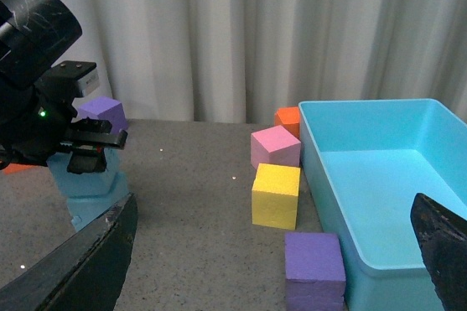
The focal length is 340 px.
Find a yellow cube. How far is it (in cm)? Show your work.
Pixel: (276, 186)
Edges: (272, 226), (278, 165)
Span in the image = √((278 − 272)² + (226 − 165)²) = 61 px
Real span ≈ 8.4 cm
Depth = focal length × real span / span in the image = 340 × 8.4 / 61 = 46.8 cm
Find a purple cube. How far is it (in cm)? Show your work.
Pixel: (313, 256)
Edges: (286, 273), (345, 273)
Span in the image = 345 − 286 = 59 px
Real span ≈ 5.8 cm
Depth = focal length × real span / span in the image = 340 × 5.8 / 59 = 33.4 cm
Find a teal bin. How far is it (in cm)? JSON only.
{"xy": [372, 154], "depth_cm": 60.1}
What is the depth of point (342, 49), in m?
0.669
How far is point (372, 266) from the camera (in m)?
0.288
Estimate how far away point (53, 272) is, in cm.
6.6
